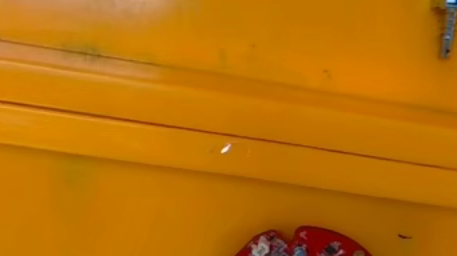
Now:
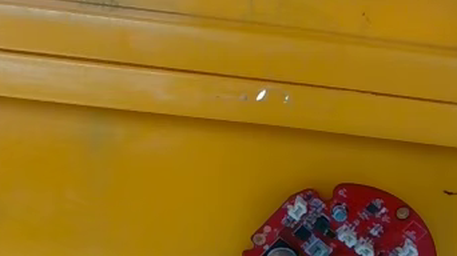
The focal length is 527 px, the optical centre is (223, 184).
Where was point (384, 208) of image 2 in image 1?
[341, 250]
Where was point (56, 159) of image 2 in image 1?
[35, 194]
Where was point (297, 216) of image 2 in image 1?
[260, 255]
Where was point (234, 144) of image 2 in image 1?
[204, 186]
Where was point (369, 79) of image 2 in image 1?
[324, 137]
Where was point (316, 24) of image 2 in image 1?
[282, 79]
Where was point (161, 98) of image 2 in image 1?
[134, 148]
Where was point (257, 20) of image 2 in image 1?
[228, 73]
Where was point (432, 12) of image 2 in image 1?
[388, 72]
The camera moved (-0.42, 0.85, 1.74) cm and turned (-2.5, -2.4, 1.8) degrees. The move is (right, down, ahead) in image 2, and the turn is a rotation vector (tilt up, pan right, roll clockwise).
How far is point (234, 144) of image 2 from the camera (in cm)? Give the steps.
In image 1: (204, 186)
Lens distortion: small
Corrected for the turn = (204, 186) rotated by (2.5, 2.4, -1.8) degrees = (226, 163)
Disparity in y = 163 − 144 = 19 px
Pixels from centre = 163 − 184 = -21 px
Depth = (focal length × move down − pixels from centre × move ahead) / disparity = (527 × 0.85 − (-21) × 1.74) / 19 = (447.95 − (-36.54)) / 19 = 484.49 / 19 = 25.5 cm
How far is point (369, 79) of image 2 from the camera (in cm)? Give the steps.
In image 1: (324, 137)
Lens distortion: small
Corrected for the turn = (324, 137) rotated by (2.5, 2.4, -1.8) degrees = (346, 110)
Disparity in y = 110 − 79 = 31 px
Pixels from centre = 110 − 184 = -74 px
Depth = (focal length × move down − pixels from centre × move ahead) / disparity = (527 × 0.85 − (-74) × 1.74) / 31 = (447.95 − (-128.76)) / 31 = 576.71 / 31 = 18.6 cm
